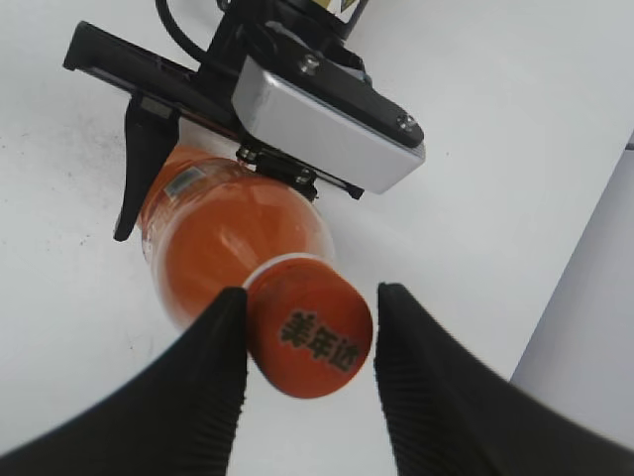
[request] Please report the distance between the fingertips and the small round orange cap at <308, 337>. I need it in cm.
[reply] 1.6
